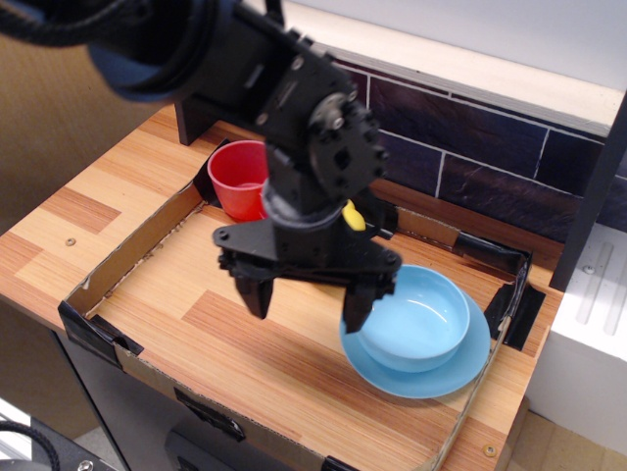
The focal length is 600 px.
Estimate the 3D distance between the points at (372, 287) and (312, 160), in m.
0.10
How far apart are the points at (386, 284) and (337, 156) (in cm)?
9.9
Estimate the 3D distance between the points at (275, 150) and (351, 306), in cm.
11.4
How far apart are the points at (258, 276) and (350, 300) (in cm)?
5.3
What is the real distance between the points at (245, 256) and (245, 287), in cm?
2.0
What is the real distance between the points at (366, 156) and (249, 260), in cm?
10.6
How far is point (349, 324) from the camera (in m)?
0.35
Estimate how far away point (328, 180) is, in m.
0.25
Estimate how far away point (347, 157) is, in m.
0.25
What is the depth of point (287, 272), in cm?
33.5
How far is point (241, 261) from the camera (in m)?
0.33
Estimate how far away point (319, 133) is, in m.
0.22
